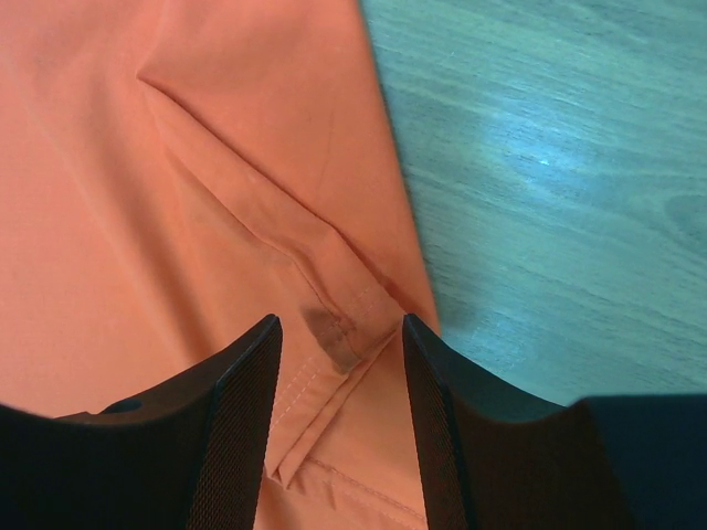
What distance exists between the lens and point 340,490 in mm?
198

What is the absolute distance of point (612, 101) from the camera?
14.4cm

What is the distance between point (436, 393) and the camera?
0.086 metres

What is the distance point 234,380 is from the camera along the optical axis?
0.095 metres

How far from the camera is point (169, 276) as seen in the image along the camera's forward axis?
18.6 cm

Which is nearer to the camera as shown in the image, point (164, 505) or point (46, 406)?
point (164, 505)

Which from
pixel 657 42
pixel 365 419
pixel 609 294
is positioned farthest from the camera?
pixel 365 419

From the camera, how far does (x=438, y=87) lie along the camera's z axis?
152mm

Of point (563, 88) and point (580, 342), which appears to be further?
point (580, 342)

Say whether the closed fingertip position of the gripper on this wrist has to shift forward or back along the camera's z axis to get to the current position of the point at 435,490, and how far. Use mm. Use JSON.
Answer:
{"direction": "back", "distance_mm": 59}

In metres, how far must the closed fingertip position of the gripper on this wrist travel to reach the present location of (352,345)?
0.031

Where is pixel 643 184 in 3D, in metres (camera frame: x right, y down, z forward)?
(0.099, -0.029, 0.149)

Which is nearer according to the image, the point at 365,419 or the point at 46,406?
the point at 365,419

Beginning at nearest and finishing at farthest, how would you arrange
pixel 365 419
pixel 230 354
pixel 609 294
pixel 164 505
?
pixel 164 505 < pixel 230 354 < pixel 609 294 < pixel 365 419

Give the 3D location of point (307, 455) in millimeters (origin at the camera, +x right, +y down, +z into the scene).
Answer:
(-22, 85, 197)

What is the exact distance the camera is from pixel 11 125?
181 millimetres

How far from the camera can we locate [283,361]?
0.186 meters

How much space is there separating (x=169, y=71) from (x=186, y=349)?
115 millimetres

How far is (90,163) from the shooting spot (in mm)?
179

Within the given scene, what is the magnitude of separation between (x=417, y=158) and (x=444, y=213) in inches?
0.90

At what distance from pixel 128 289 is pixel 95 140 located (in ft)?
0.209

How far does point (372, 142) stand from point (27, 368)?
0.205m

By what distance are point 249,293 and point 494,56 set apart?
0.417 feet

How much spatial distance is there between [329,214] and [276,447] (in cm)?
11.1

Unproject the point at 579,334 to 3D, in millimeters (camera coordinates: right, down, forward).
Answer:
(86, 25, 167)

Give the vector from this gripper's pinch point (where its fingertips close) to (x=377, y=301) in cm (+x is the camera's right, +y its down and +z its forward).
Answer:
(1.4, -0.6, 2.2)

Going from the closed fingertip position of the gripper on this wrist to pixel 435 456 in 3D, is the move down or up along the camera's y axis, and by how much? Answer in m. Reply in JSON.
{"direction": "down", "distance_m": 0.020}
